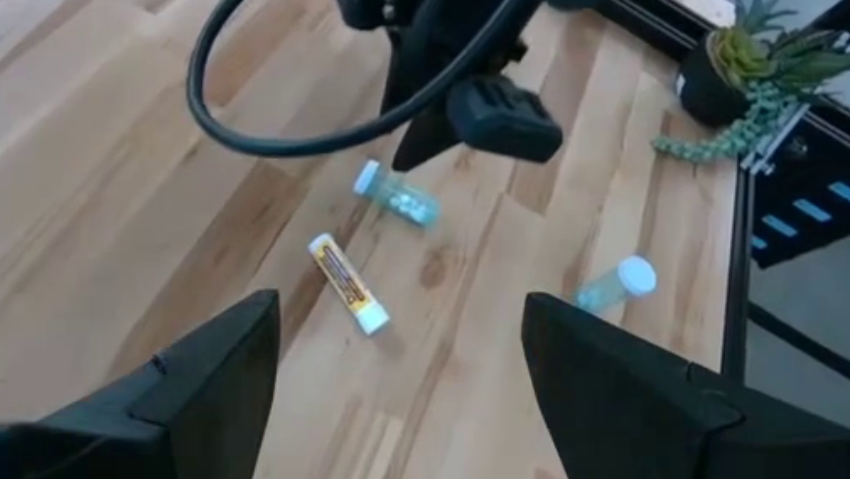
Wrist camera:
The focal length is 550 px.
To bring the tool in line with the cap at [638, 279], nudge it right.
In the gripper's forward direction, the gap from the tips to the cap at [638, 279] measures 24.9 centimeters.
